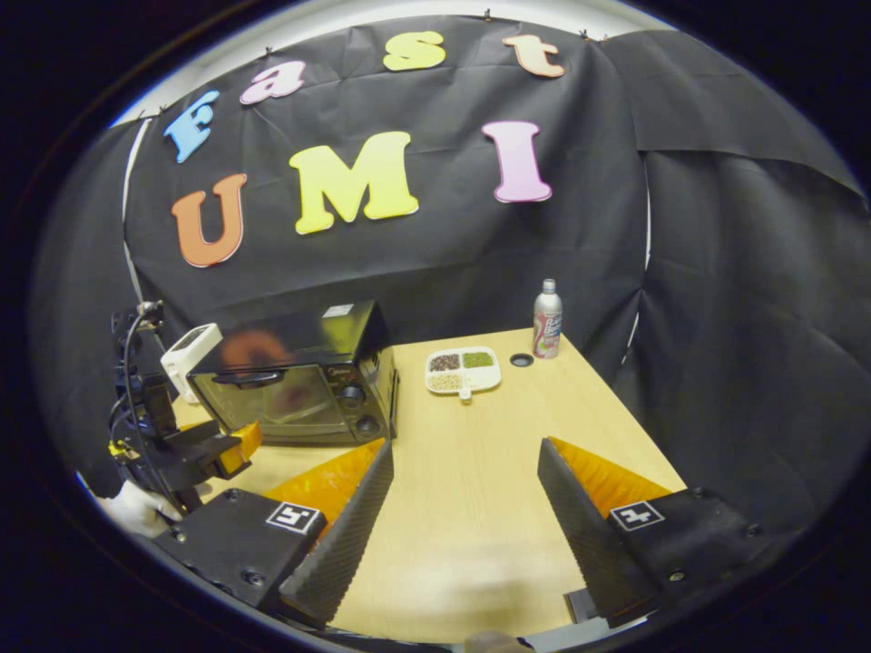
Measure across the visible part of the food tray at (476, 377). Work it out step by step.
Actual size ~ 16.1 cm
Edges: (424, 378), (500, 370)
Size in the image = sqrt((500 - 424)**2 + (378 - 370)**2) = 76 px
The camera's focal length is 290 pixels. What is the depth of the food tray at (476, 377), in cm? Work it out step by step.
Depth = focal length * actual size / size in the image = 290 * 16.1 / 76 = 61.4 cm
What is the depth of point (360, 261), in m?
0.71
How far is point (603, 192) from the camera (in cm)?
68.5
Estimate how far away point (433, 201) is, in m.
0.67
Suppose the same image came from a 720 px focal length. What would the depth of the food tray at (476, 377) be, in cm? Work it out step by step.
Depth = focal length * actual size / size in the image = 720 * 16.1 / 76 = 152.5 cm
